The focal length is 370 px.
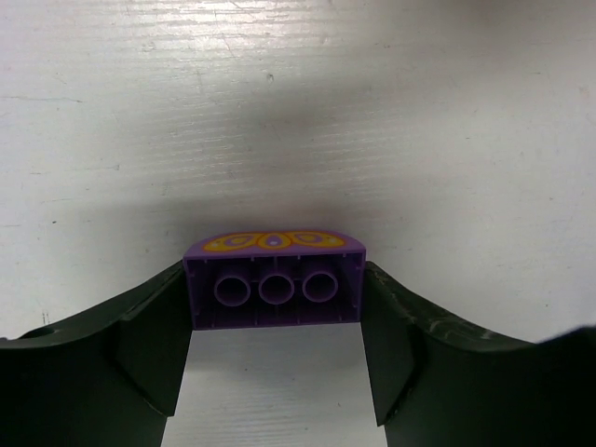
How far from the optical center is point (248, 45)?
122mm

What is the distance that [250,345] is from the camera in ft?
0.56

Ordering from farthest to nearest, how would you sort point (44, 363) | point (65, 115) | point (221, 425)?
point (221, 425) → point (65, 115) → point (44, 363)

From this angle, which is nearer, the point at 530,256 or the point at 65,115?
the point at 65,115

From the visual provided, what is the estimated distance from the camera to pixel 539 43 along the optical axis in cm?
12.7

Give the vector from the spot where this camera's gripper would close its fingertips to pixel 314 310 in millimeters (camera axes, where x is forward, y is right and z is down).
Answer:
(-9, 14, 15)

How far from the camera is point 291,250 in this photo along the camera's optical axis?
0.418 ft

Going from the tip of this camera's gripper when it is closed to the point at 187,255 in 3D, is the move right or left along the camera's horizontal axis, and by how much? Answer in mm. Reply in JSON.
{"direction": "left", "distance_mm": 30}

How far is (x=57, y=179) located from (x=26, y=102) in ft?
0.09

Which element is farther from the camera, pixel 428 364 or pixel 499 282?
pixel 499 282

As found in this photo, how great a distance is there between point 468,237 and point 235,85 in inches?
4.44

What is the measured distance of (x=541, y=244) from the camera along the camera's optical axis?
6.21 inches

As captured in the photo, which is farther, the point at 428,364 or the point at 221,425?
the point at 221,425

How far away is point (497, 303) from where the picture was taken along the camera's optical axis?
0.553 feet

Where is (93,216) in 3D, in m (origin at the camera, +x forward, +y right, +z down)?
(0.142, -0.077, -0.004)

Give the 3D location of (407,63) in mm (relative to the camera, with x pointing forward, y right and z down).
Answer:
(127, 41, -57)

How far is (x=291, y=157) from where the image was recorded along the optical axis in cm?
13.8

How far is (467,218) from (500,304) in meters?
0.05

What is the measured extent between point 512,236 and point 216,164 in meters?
0.13

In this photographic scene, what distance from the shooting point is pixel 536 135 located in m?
0.14

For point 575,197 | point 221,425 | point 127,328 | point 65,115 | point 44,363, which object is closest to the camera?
point 44,363

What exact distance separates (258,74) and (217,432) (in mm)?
176

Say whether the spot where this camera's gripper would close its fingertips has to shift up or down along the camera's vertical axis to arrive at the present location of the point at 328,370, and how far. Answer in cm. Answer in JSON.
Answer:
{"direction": "down", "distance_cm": 5.3}

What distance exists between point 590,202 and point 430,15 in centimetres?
10.4

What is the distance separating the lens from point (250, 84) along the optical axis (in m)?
0.13

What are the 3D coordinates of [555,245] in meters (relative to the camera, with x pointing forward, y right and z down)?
(0.158, 0.116, 0.008)

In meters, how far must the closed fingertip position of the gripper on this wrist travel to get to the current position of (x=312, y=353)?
0.05
